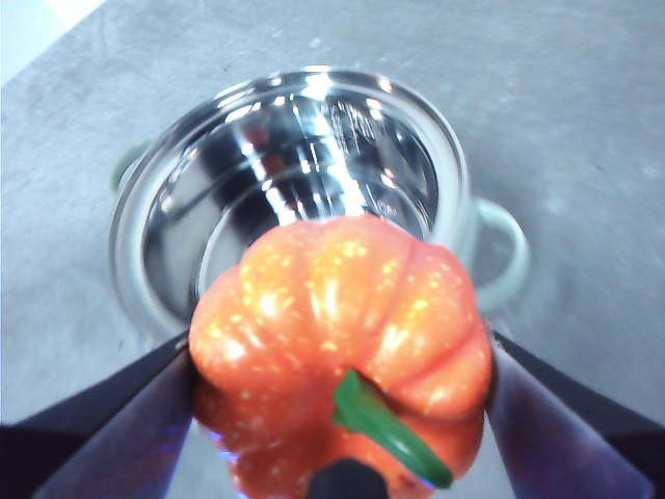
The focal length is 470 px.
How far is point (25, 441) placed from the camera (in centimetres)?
6.9

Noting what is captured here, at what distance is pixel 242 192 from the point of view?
1.358ft

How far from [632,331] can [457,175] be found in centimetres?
19.0

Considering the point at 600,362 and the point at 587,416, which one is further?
the point at 600,362

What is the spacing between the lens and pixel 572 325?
36.1 cm

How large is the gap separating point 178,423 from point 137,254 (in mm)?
232

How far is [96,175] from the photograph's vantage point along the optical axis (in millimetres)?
556

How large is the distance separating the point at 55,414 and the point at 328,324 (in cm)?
5.5

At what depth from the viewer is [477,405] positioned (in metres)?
0.116

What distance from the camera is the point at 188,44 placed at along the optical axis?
669mm

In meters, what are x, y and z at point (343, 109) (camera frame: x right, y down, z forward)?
(0.002, -0.107, 0.362)

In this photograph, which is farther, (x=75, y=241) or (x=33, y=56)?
(x=33, y=56)

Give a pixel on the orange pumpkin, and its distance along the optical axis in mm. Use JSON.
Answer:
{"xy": [343, 312], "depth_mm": 107}

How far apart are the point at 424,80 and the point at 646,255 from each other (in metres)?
0.293

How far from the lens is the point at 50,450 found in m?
0.074

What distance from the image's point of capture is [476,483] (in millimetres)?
318

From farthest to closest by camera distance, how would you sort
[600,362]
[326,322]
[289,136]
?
[289,136], [600,362], [326,322]

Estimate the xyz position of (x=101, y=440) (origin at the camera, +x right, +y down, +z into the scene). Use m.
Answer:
(-0.045, 0.036, 0.088)
